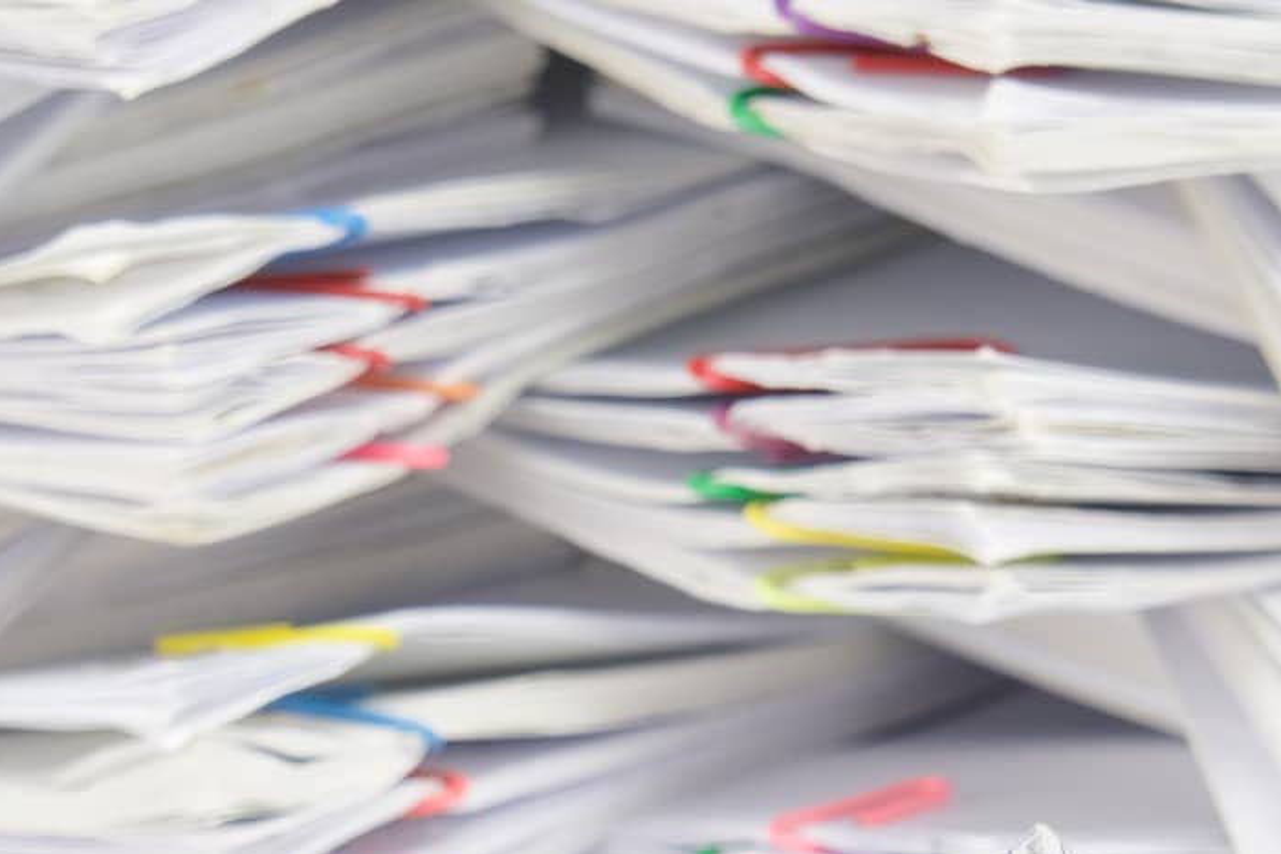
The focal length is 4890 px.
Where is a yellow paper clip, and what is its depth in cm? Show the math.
Position in the image: (272, 638)
Edge pixels: (154, 644), (396, 631)
Size in pixels = √((396 − 154)² + (644 − 631)²) = 242 px
True size ≈ 3.0 cm
Depth = focal length × true size ÷ size in pixels = 4890 × 3.0 ÷ 242 = 60.6 cm
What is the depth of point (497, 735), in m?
0.626
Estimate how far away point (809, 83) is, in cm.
57.2
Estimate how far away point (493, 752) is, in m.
0.632
